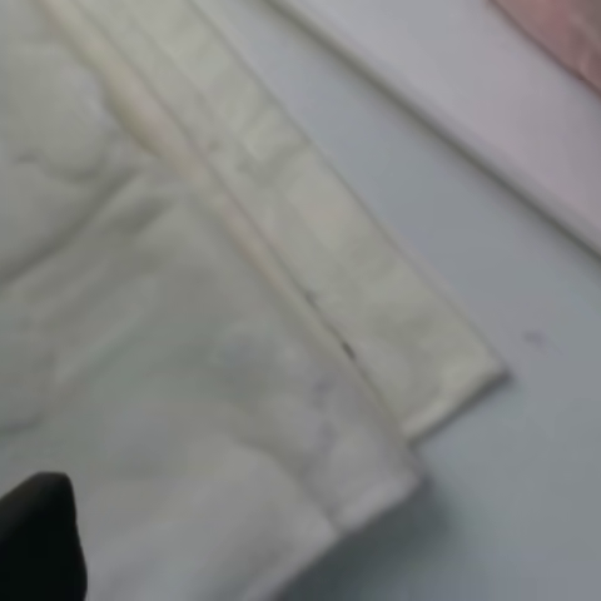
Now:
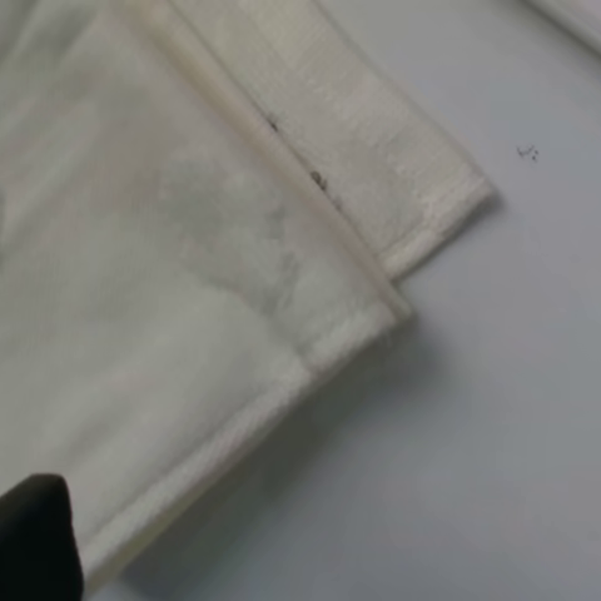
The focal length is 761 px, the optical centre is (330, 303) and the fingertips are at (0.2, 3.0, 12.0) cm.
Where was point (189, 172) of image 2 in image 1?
[241, 344]
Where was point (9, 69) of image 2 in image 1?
[81, 242]
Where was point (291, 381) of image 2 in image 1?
[318, 542]
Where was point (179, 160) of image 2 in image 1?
[232, 333]
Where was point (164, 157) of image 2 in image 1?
[218, 329]
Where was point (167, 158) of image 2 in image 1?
[220, 330]
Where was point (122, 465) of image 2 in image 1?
out of view
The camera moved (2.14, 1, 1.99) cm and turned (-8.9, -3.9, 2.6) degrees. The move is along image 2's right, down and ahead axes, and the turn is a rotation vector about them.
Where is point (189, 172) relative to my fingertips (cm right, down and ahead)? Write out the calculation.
In image 1: (241, 344)
Lens distortion: small
With the camera's turn undone = (241, 344) rotated by (8.9, 3.9, -2.6) degrees = (292, 228)
Shift in x = 292 - 189 = 103 px
Pixels from centre = 292 - 330 = -38 px
Depth = (focal length · move right - pixels from centre · move ahead) / shift = (761 · 2.14 - (-38) · 1.99) / 103 = (1628.54 - (-75.62)) / 103 = 1704.16 / 103 = 16.5 cm
Right of the camera = (x - centre x) · depth / focal length = (189 - 330) · 16.5 / 761 = -3.1 cm
Down from the camera = (y - centre y) · depth / focal length = (172 - 303) · 16.5 / 761 = -2.8 cm
From the fingertips = (right, down, depth) - fingertips = (-3.1, -2.8, 16.5) - (0.2, 3.0, 12.0) = (-3.3, -5.8, 4.5) cm
Between the fingers? no
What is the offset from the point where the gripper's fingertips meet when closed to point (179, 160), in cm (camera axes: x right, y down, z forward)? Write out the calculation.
In image 1: (232, 333)
Lens distortion: small
With the camera's turn undone = (232, 333) rotated by (8.9, 3.9, -2.6) degrees = (283, 218)
Shift in x = 283 - 179 = 104 px
Pixels from centre = 283 - 330 = -47 px
Depth = (focal length · move right - pixels from centre · move ahead) / shift = (761 · 2.14 - (-47) · 1.99) / 104 = (1628.54 - (-93.53)) / 104 = 1722.07 / 104 = 16.6 cm
Right of the camera = (x - centre x) · depth / focal length = (179 - 330) · 16.6 / 761 = -3.3 cm
Down from the camera = (y - centre y) · depth / focal length = (160 - 303) · 16.6 / 761 = -3.1 cm
From the fingertips = (right, down, depth) - fingertips = (-3.3, -3.1, 16.6) - (0.2, 3.0, 12.0) = (-3.5, -6.1, 4.6) cm
Between the fingers? no
